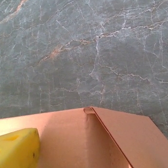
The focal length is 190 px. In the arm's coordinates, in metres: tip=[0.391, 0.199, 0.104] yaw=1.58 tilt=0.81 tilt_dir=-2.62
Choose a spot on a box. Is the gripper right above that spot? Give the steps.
Box: at (95, 146)
Where the gripper would land: (107, 138)
Error right in the image ≈ -0.003 m
Error up in the image ≈ -0.003 m
Image right, in the arm's axes = (cos(yaw), sin(yaw)) = (cos(1.58), sin(1.58)) = (-0.009, 1.000)
Image up, in the arm's axes = (-sin(yaw), cos(yaw)) = (-1.000, -0.009)
Move = error right × image right + error up × image up = -0.003 × (-0.009, 1.000) + (-0.003) × (-1.000, -0.009) = (0.003, -0.003) m
New position = tip + move = (0.391, 0.199) + (0.003, -0.003) = (0.394, 0.196) m
Distance to move = √(0.003² + (-0.003)²) = 0.004 m
Lined up (within 0.02 m)? 0.004 < 0.02, so yes
